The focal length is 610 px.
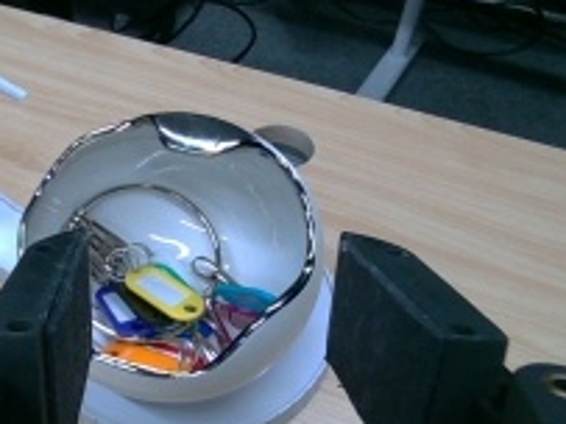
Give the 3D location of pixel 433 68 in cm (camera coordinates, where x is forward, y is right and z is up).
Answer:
(175.5, 38.6, 37.8)

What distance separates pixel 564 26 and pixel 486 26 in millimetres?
216

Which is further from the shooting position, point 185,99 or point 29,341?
point 185,99

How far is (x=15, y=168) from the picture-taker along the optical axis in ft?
1.338

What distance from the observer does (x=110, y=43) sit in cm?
53.0

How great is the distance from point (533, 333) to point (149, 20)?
1569 mm

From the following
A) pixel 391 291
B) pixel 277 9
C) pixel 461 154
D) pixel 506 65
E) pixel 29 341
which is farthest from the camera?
pixel 277 9

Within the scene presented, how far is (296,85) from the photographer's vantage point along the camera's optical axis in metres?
0.505

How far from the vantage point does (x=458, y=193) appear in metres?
0.432

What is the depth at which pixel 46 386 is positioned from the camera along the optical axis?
0.072 meters

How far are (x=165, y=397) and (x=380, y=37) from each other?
1727mm

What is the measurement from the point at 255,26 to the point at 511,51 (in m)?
0.705

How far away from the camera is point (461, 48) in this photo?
1.833 metres

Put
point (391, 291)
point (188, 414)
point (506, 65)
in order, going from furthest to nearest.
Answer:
point (506, 65), point (188, 414), point (391, 291)

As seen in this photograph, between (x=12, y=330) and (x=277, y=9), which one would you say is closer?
(x=12, y=330)

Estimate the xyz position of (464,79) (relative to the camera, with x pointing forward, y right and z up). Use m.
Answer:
(1.726, 0.455, 0.339)

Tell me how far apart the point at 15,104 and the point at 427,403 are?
45.6 cm

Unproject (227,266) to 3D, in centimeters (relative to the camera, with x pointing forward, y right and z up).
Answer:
(32.0, -3.0, -2.9)

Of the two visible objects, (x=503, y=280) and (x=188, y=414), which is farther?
(x=503, y=280)

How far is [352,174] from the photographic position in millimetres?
436

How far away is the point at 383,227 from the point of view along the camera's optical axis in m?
0.402

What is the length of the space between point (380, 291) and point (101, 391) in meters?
0.225

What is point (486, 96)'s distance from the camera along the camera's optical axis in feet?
5.538
